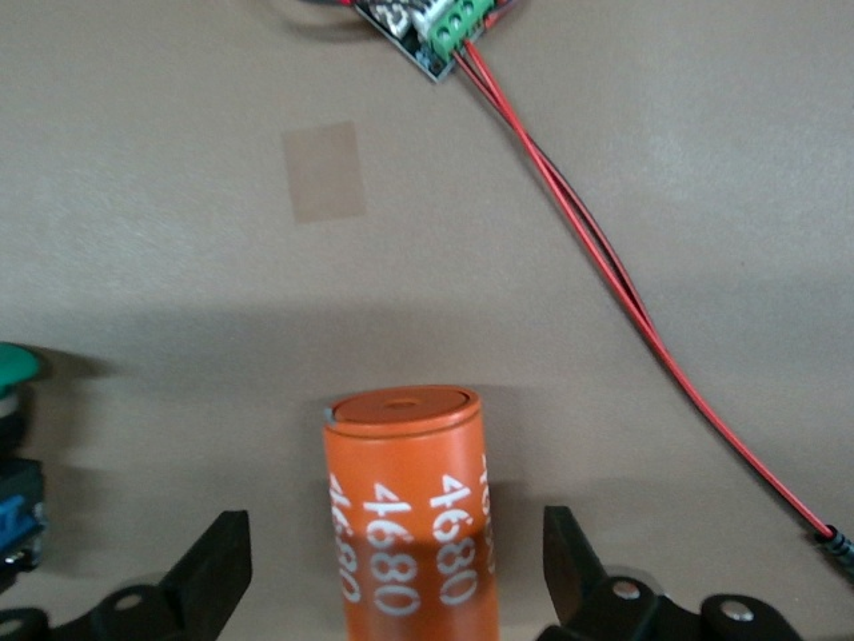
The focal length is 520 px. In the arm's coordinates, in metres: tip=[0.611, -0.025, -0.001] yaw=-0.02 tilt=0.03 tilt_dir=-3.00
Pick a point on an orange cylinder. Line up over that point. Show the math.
Orange cylinder: at (407, 513)
Spot straight below the gripper: (398, 521)
Gap right in the picture ≈ 0.007 m
Gap up in the picture ≈ 0.019 m
Picture right, in the arm's axes = (cos(yaw), sin(yaw)) = (cos(-0.02), sin(-0.02)) = (1.000, -0.020)
Picture up, in the arm's axes = (-sin(yaw), cos(yaw)) = (0.020, 1.000)
Move = gap right × picture right + gap up × picture up = 0.007 × (1.000, -0.020) + 0.019 × (0.020, 1.000) = (0.007, 0.019) m
Goal = tip + move = (0.611, -0.025) + (0.007, 0.019) = (0.618, -0.006) m
Length of the move = √(0.007² + 0.019²) = 0.02025 m
Lined up already (within 0.02 m)? 0.02025 ≥ 0.02, so no
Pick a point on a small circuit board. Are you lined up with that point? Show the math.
Small circuit board: at (441, 27)
Spot straight below the gripper: (398, 521)
Gap right in the picture ≈ 0.016 m
Gap up in the picture ≈ 0.147 m
Picture right, in the arm's axes = (cos(yaw), sin(yaw)) = (cos(-0.02), sin(-0.02)) = (1.000, -0.020)
Picture up, in the arm's axes = (-sin(yaw), cos(yaw)) = (0.020, 1.000)
Move = gap right × picture right + gap up × picture up = 0.016 × (1.000, -0.020) + 0.147 × (0.020, 1.000) = (0.019, 0.147) m
Goal = tip + move = (0.611, -0.025) + (0.019, 0.147) = (0.630, 0.122) m
Length of the move = √(0.019² + 0.147²) = 0.148 m
Lined up (within 0.02 m)? 0.148 ≥ 0.02, so no
